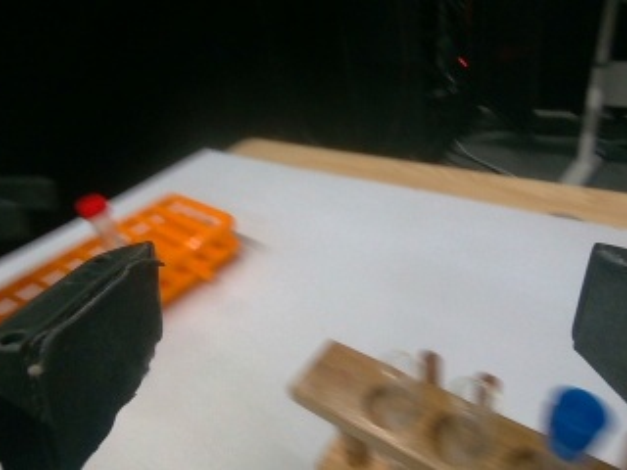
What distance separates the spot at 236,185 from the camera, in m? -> 0.600 metres
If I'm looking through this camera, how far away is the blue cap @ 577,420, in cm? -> 12.5 centimetres
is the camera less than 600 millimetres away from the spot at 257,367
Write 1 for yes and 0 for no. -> 1
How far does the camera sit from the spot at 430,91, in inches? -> 69.5 inches
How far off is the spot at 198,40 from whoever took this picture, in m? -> 1.394 metres
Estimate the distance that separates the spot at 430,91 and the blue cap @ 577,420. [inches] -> 71.5 inches
